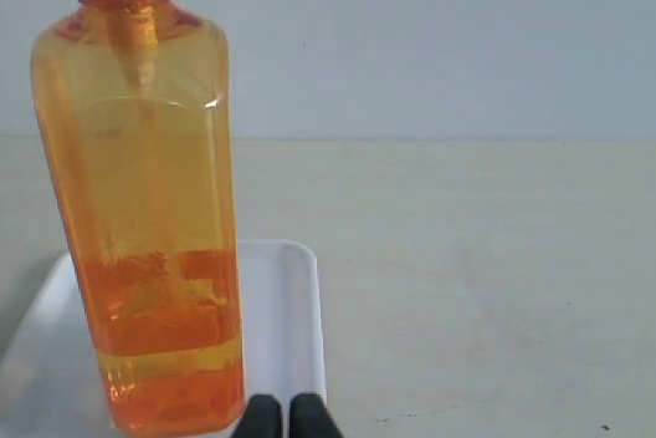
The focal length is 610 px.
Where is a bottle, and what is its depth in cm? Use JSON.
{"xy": [129, 74], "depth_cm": 23.1}
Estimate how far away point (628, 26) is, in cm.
58.0
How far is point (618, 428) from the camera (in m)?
0.342
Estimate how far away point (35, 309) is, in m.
0.418
